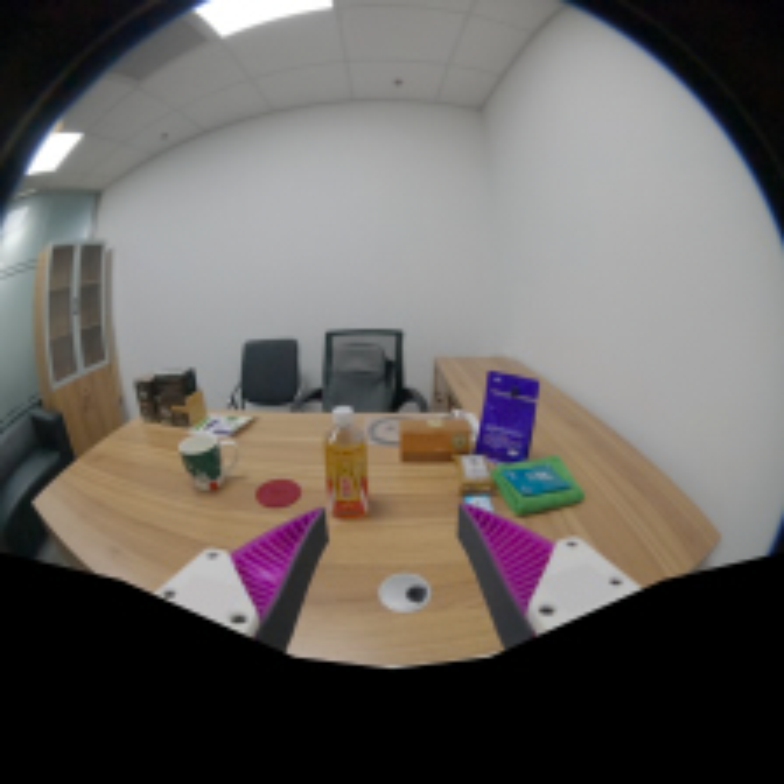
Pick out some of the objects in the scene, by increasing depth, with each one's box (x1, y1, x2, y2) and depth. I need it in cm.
1. orange drink bottle: [326, 406, 368, 518]; 43.6 cm
2. green wet wipes pack: [490, 455, 584, 514]; 46.5 cm
3. dark green mug: [178, 434, 238, 490]; 47.3 cm
4. red round coaster: [256, 480, 301, 508]; 52.9 cm
5. small brown box: [455, 455, 494, 494]; 54.2 cm
6. purple pouch bag: [476, 371, 539, 462]; 62.4 cm
7. small brown box: [399, 416, 472, 462]; 64.0 cm
8. black box: [154, 368, 196, 406]; 72.4 cm
9. black mesh office chair: [294, 329, 427, 413]; 143.3 cm
10. black mesh office chair: [228, 340, 304, 410]; 171.9 cm

